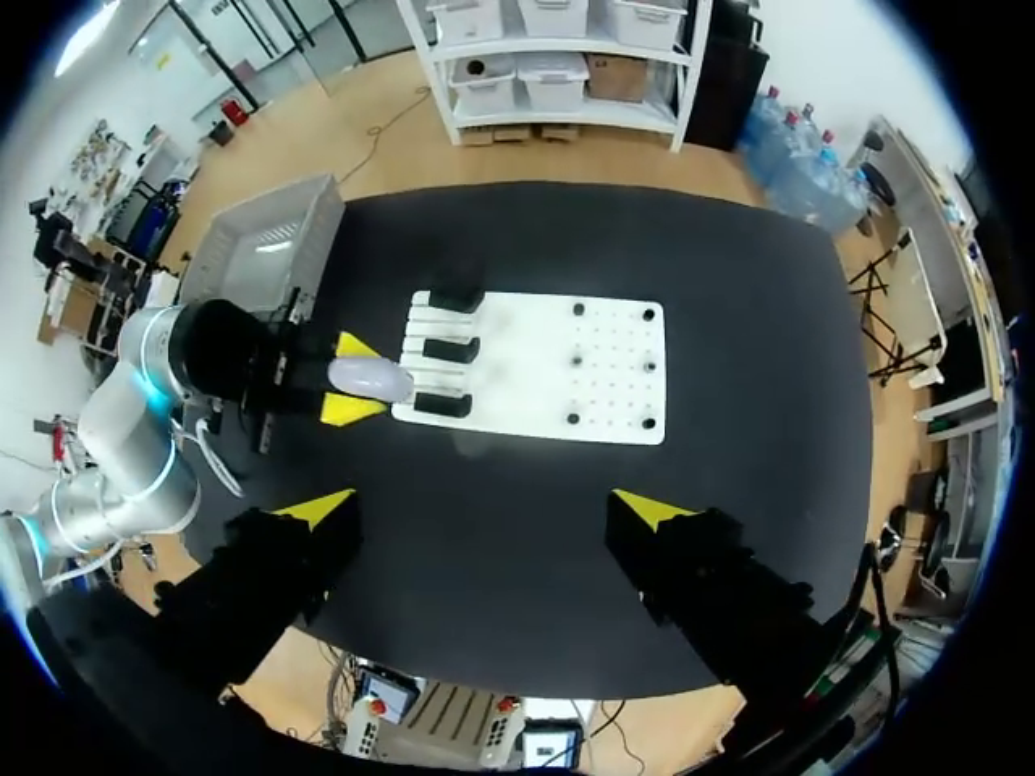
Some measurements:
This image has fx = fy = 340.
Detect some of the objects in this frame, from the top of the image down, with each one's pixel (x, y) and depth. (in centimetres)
gray plastic crate: [253, 254], 50.1 cm
white pegboard: [566, 367], 35.4 cm

